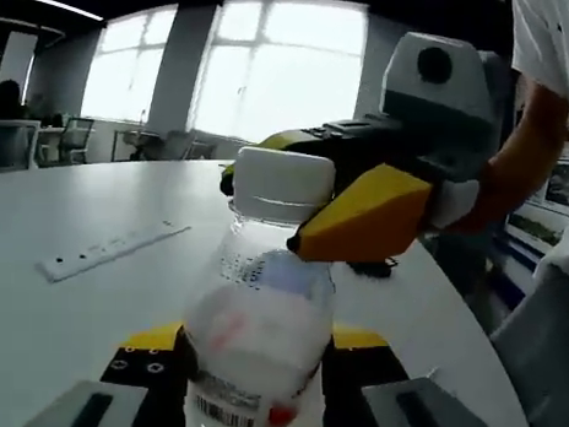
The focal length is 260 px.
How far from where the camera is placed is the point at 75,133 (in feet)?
6.76

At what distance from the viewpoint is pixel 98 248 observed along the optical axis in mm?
288

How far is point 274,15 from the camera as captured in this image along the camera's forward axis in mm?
2288

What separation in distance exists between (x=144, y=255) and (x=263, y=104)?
8.221 feet

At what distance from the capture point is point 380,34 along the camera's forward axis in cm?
204.8

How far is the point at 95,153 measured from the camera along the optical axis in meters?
2.69

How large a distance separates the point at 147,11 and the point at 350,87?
3.12 m

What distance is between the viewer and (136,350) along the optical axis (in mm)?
76

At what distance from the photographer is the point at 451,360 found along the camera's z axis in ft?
0.79

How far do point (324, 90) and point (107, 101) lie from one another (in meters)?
3.11

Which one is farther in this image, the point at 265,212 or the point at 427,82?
the point at 427,82

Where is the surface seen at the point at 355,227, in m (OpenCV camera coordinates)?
(0.020, 0.004, 0.072)

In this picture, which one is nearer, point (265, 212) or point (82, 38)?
point (265, 212)

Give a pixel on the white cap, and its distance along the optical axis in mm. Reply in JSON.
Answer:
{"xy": [278, 179], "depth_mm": 78}

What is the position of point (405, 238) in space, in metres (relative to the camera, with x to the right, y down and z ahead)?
(0.043, 0.009, 0.085)

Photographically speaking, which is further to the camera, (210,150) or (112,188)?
(210,150)

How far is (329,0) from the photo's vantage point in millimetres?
2082

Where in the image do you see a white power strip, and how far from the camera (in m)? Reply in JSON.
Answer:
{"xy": [110, 252], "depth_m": 0.292}

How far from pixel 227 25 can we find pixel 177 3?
97.1cm
